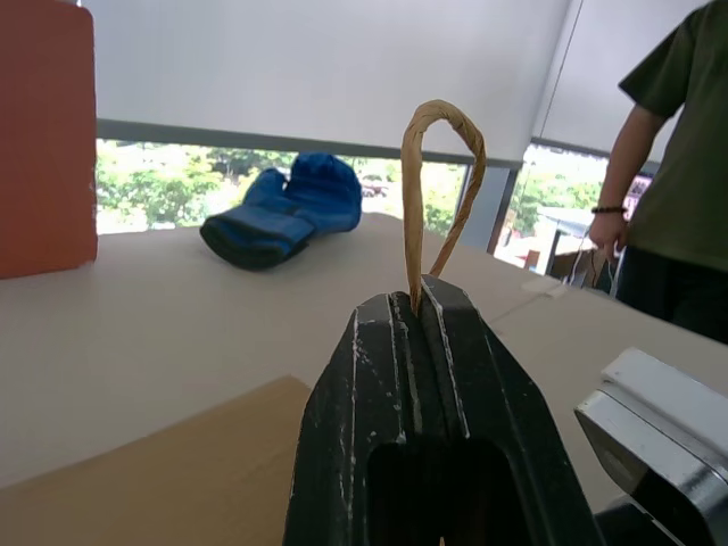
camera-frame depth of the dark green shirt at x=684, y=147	0.905 m
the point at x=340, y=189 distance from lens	0.678 m
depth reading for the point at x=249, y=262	0.515 m
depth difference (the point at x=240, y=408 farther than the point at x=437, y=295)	0.213 m
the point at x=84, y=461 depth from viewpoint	0.233 m
